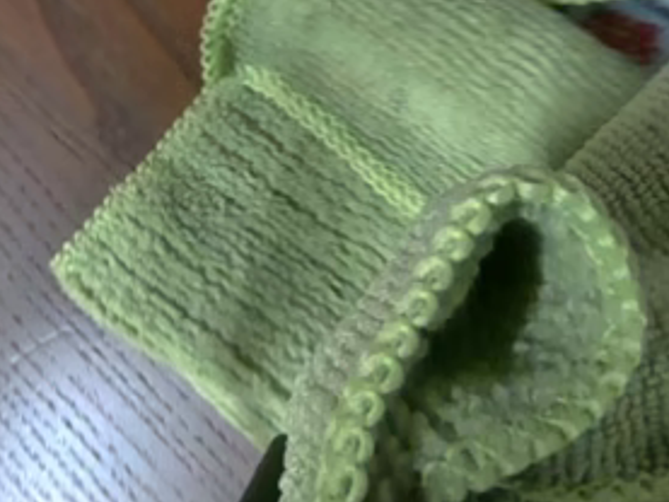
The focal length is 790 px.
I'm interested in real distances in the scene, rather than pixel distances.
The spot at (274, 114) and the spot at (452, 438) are 8.4 cm apart.
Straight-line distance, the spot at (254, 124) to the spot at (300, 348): 4.4 cm.
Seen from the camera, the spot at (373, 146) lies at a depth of 14.7 cm.
